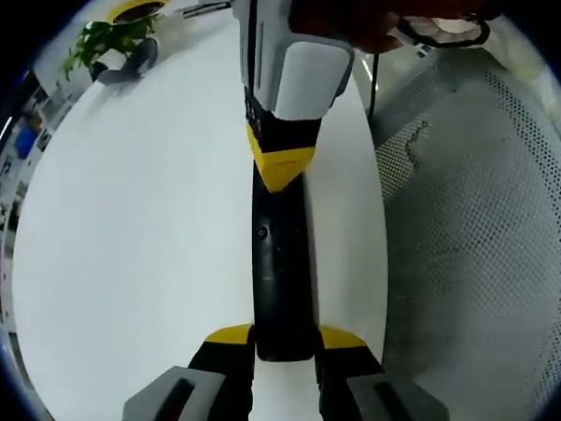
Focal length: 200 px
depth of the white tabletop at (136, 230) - 15.3 centimetres
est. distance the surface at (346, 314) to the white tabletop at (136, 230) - 19.9 centimetres
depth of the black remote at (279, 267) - 12.6 centimetres
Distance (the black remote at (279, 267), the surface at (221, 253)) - 4.8 centimetres
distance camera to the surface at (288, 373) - 10.7 centimetres
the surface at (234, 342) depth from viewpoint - 7.5 centimetres
